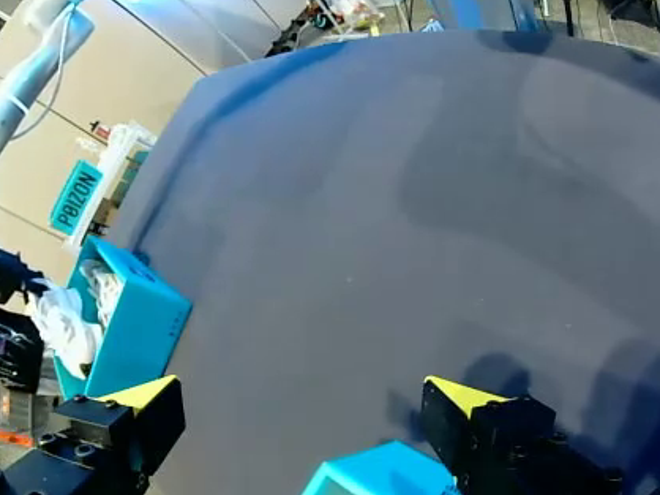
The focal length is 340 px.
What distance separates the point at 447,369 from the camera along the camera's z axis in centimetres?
31.1

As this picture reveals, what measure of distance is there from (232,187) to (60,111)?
193.4 cm

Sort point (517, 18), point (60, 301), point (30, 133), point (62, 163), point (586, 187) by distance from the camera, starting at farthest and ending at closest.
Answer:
1. point (62, 163)
2. point (30, 133)
3. point (517, 18)
4. point (60, 301)
5. point (586, 187)

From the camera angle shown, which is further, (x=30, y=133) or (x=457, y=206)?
(x=30, y=133)

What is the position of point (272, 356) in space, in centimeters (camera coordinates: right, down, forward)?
(-7.6, 14.6, 42.6)

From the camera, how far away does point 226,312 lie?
50.2 cm

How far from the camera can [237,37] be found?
84.23 inches

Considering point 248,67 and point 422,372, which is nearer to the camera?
point 422,372

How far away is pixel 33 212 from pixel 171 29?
63.21 inches

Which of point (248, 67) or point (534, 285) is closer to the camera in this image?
point (534, 285)

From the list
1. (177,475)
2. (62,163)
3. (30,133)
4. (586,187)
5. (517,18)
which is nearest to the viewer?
(586,187)

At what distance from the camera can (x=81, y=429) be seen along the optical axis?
55mm

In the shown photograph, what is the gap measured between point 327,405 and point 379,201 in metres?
0.265

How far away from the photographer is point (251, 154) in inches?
25.21

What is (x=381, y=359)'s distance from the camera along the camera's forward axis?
0.352 m

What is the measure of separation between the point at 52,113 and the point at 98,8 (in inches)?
29.53

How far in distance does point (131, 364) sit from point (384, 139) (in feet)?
1.805

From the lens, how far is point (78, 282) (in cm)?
65.5

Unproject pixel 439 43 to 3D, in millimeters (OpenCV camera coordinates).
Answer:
(204, -366, 498)

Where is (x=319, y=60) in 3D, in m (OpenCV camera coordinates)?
(-0.016, -0.415, 0.662)

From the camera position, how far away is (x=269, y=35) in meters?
2.341

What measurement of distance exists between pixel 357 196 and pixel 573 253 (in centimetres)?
29.2

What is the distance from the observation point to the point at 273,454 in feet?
1.187
